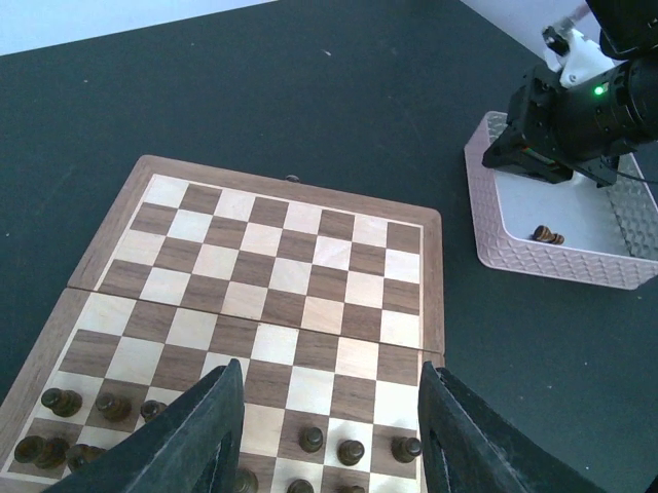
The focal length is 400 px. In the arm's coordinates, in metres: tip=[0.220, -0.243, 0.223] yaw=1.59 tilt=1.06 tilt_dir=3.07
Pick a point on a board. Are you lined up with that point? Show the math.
Board: at (351, 387)
Spot straight below the gripper: (287, 472)
Error right in the image ≈ 0.041 m
Error up in the image ≈ 0.055 m
Image right, in the arm's axes = (cos(yaw), sin(yaw)) = (cos(1.59), sin(1.59)) = (-0.019, 1.000)
Image up, in the arm's axes = (-sin(yaw), cos(yaw)) = (-1.000, -0.019)
Move = error right × image right + error up × image up = 0.041 × (-0.019, 1.000) + 0.055 × (-1.000, -0.019) = (-0.056, 0.040) m
New position = tip + move = (0.220, -0.243) + (-0.056, 0.040) = (0.164, -0.203) m
Distance to move = √((-0.056)² + 0.040²) = 0.069 m
Lined up (within 0.02 m)? 0.069 ≥ 0.02, so no
